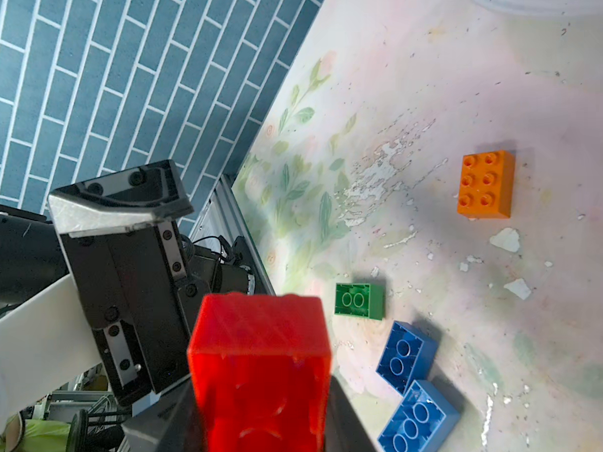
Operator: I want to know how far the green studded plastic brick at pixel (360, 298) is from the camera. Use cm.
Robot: 35.0
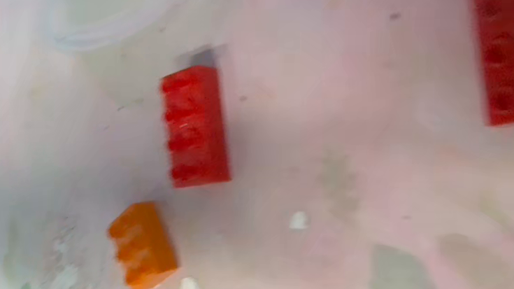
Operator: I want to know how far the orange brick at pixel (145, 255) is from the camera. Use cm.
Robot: 30.8
